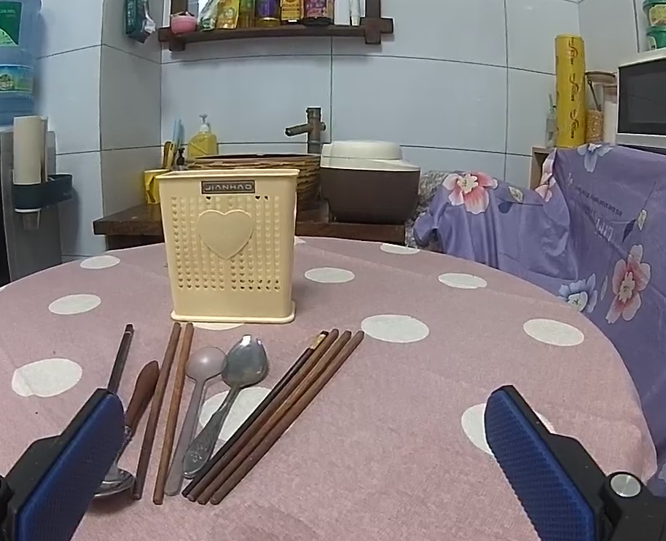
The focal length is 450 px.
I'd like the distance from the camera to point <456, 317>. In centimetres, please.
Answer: 48.9 cm or so.
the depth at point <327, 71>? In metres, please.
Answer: Estimated at 1.358 m.
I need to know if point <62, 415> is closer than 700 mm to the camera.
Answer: Yes.
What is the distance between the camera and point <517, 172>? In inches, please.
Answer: 56.0 in, roughly.
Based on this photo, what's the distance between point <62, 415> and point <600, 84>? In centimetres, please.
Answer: Close to 145.0 cm.
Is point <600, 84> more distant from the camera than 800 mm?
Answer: Yes.
